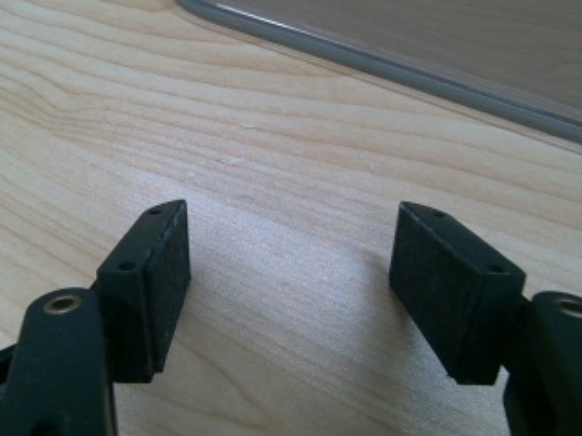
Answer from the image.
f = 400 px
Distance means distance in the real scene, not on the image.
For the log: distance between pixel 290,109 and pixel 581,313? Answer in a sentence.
The vector from pixel 290,109 to pixel 581,313 has a length of 100 millimetres.
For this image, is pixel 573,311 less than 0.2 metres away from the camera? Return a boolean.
True
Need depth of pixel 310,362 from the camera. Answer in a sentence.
Relative to the camera, pixel 310,362 sits at a depth of 98 millimetres.
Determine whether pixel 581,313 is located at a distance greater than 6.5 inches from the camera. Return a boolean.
False
